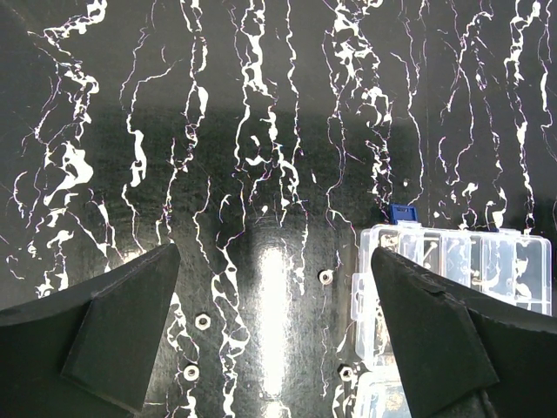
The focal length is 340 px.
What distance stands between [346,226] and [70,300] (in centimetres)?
28.9

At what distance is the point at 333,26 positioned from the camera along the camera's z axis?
0.360 m

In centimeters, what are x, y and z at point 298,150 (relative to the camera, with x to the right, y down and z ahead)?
(1.9, -6.2, 34.2)

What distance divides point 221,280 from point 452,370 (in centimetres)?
25.5

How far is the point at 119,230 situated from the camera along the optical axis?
11.94 inches

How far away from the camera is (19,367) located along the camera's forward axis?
6.0 centimetres

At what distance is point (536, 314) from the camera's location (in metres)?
0.080

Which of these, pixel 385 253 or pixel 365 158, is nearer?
pixel 385 253

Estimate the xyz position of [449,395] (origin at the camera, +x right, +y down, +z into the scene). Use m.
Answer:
(0.043, 0.046, 0.085)

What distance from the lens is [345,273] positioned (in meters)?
0.342

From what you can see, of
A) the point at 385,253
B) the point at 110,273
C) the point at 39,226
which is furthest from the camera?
the point at 39,226

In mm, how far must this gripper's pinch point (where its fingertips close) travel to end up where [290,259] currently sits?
185

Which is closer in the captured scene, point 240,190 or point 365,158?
point 240,190

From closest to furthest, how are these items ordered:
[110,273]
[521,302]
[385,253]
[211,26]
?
1. [110,273]
2. [385,253]
3. [211,26]
4. [521,302]

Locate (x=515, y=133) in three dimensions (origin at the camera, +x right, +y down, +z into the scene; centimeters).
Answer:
(27.9, -9.3, 39.7)

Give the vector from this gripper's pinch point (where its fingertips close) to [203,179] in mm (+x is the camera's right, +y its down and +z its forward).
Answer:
(-70, -50, 172)

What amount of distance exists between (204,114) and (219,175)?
0.061 metres

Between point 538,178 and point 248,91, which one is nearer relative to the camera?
point 248,91

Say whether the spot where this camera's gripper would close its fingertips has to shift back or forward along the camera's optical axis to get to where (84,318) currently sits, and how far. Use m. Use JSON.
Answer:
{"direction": "back", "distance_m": 0.070}

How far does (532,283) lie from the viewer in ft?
1.267

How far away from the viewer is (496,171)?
1.272 feet

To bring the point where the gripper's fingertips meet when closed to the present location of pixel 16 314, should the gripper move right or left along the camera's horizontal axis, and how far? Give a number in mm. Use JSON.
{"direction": "left", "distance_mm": 54}

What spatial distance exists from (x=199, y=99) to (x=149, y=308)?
254 millimetres

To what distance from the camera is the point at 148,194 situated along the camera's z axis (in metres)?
0.310

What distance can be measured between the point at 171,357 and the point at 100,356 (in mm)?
242

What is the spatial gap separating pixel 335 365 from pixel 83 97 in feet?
1.137

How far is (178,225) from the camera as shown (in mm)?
314
